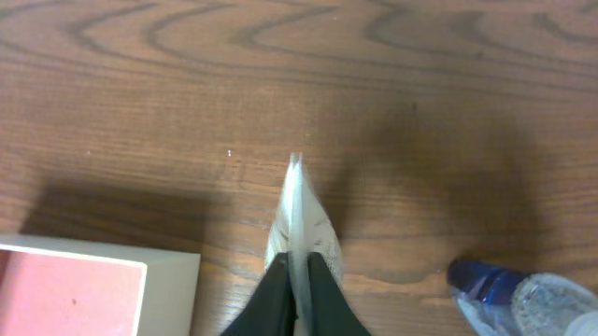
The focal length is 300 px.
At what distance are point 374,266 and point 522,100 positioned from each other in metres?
0.211

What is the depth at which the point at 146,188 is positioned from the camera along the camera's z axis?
0.964 feet

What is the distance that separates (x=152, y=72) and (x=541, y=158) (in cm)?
39.0

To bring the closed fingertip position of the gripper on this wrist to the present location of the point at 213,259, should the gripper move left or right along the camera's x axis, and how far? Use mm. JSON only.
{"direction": "left", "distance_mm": 75}

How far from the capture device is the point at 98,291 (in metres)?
0.274

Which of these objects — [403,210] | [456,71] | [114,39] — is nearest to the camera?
[403,210]

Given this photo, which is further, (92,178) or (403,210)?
(92,178)

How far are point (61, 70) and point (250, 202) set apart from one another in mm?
261

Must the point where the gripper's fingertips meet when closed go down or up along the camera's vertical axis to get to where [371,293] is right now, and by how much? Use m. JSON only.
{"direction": "down", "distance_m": 0.074}

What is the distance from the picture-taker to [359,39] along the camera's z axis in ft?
1.024

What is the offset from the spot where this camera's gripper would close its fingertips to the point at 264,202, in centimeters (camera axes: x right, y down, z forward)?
(-3.0, -0.2, 18.8)

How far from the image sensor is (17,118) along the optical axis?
32.1cm

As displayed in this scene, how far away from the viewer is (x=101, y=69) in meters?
0.327

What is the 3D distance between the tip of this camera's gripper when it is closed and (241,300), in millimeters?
195

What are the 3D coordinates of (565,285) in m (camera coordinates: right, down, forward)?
(0.145, 0.064, 0.161)

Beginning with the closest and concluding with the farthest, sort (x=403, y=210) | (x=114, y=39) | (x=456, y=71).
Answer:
1. (x=403, y=210)
2. (x=456, y=71)
3. (x=114, y=39)

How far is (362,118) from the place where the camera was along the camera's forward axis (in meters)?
0.294

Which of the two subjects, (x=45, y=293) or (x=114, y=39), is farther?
(x=114, y=39)

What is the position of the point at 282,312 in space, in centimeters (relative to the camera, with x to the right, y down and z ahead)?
(-0.3, 3.0, 6.1)

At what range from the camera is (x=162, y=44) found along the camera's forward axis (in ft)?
1.076

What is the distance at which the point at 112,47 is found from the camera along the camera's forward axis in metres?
0.332

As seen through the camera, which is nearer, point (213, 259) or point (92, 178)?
point (213, 259)

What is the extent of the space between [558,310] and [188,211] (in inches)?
10.72

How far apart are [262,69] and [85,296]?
273mm

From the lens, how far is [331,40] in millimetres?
314

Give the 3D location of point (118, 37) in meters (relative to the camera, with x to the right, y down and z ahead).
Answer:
(-0.197, -0.145, 0.334)

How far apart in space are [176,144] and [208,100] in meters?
0.055
